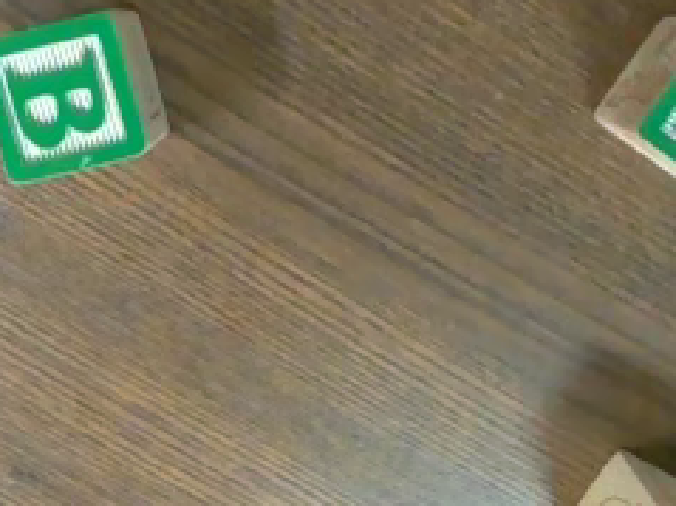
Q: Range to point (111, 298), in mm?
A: 229mm.
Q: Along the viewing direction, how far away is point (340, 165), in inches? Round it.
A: 9in.
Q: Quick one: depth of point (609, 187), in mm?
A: 225mm.
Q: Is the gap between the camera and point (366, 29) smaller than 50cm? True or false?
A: True.
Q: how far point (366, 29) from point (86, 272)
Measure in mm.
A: 90mm.
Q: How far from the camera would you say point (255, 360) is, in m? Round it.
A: 0.23m.
